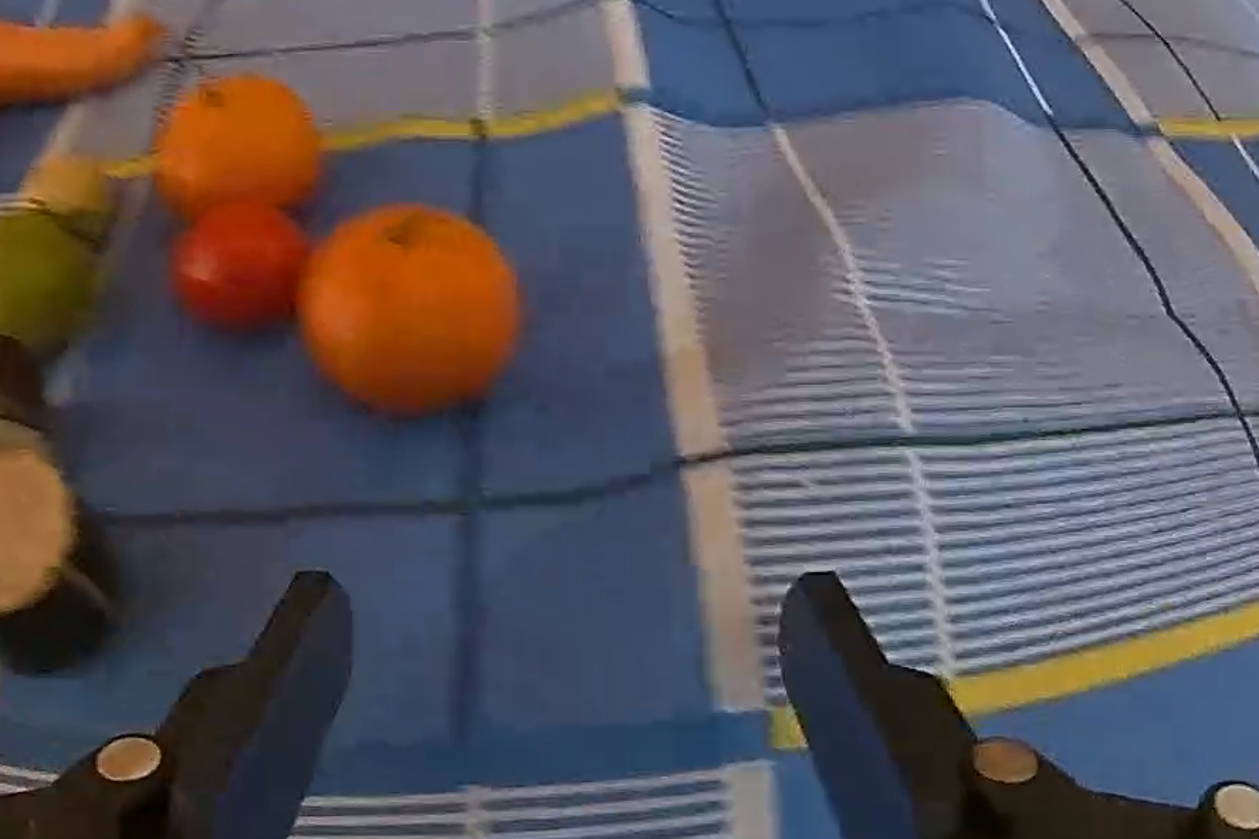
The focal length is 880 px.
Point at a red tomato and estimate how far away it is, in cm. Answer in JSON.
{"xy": [239, 261], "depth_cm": 16.9}
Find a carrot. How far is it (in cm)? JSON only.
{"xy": [17, 63], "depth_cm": 22.9}
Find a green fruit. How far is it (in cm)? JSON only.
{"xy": [33, 274], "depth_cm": 16.4}
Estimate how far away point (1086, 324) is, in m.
0.174
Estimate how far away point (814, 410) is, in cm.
15.6
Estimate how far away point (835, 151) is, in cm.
20.9
